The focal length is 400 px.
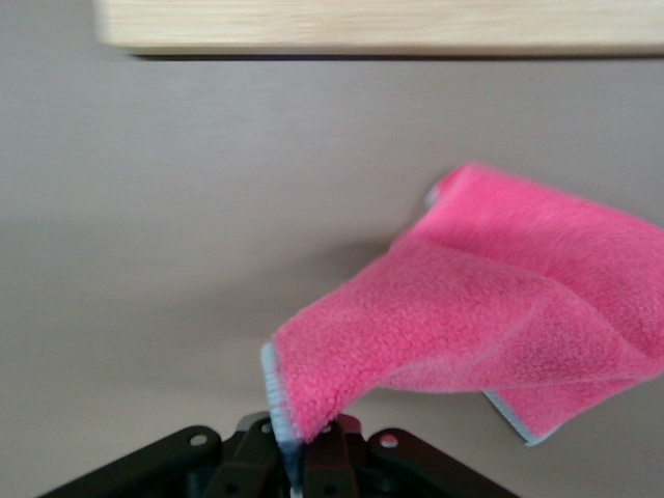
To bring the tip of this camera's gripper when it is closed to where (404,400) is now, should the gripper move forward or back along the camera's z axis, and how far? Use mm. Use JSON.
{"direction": "forward", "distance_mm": 81}

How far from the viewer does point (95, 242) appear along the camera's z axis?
24.0 centimetres

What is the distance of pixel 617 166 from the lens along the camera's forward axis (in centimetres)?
21.2

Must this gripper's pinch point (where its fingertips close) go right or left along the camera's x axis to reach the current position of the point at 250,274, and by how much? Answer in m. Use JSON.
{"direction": "left", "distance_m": 0.039}

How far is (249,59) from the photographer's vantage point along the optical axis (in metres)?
0.217

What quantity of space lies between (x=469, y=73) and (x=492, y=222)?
7.9 centimetres

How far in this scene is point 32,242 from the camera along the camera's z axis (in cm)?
24.3

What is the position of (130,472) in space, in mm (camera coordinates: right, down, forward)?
(-49, 53, 95)

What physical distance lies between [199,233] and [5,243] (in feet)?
0.405

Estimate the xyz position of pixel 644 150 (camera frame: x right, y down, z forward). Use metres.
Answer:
(0.163, -0.053, 0.209)

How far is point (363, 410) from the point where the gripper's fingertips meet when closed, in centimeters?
9.8

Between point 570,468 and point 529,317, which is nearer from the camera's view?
point 529,317

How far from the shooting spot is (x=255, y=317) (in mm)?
242

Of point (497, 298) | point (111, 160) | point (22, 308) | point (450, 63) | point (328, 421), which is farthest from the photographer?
point (22, 308)

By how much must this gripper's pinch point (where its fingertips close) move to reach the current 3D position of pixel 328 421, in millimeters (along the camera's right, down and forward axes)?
(9, -11, -50)

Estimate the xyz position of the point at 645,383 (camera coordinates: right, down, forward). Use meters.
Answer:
(0.182, 0.077, 0.232)

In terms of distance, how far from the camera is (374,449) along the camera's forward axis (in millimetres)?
107

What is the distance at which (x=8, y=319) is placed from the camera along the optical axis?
253 millimetres

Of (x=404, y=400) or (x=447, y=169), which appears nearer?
(x=447, y=169)

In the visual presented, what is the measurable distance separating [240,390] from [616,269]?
22.4 centimetres

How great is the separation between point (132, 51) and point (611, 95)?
25.4 centimetres

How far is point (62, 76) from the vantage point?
223 millimetres

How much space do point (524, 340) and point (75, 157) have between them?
0.842ft

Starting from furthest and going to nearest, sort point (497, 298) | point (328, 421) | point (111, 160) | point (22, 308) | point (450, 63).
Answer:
point (22, 308), point (111, 160), point (450, 63), point (497, 298), point (328, 421)

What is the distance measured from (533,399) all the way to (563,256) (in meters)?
0.082

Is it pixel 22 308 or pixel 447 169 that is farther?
pixel 22 308

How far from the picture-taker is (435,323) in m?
0.142
